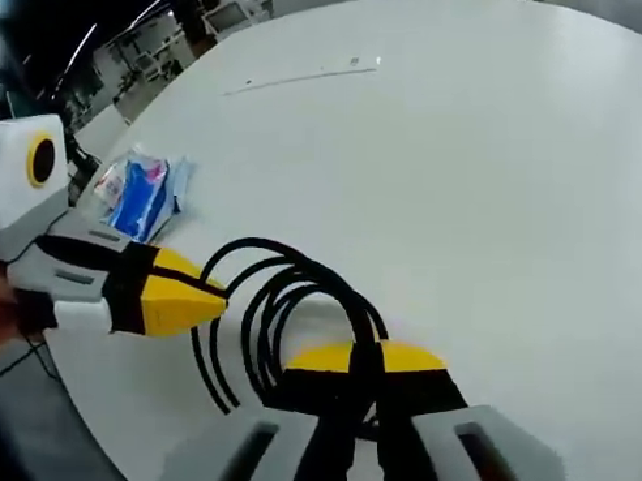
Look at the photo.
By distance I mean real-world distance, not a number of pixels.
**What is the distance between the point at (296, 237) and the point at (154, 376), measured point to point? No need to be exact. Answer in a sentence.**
They're about 18 cm apart.

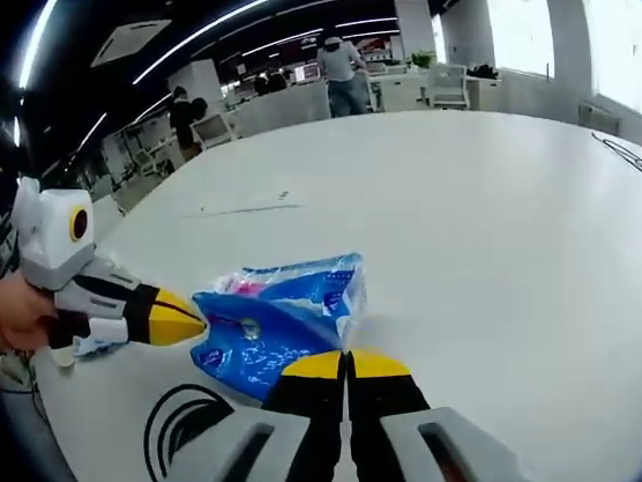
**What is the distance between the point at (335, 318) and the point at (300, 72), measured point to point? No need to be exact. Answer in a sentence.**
They're about 346 cm apart.

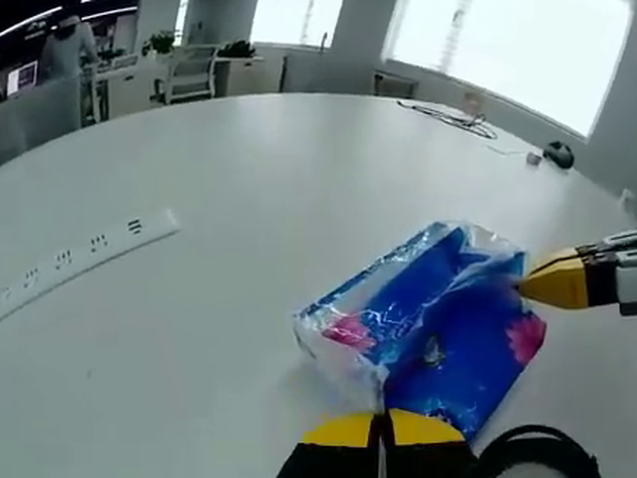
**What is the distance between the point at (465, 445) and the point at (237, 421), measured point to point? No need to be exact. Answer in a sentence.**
They're about 12 cm apart.

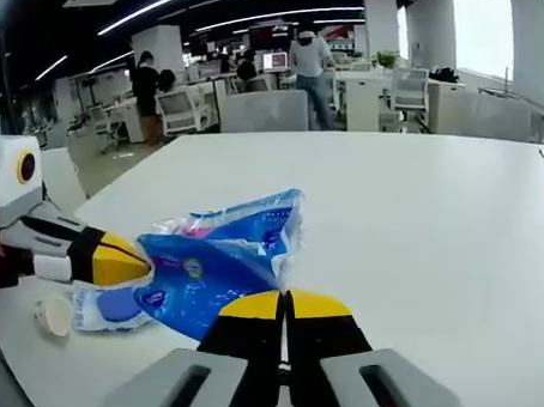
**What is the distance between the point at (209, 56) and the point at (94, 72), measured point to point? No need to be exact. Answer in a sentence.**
They're about 323 cm apart.

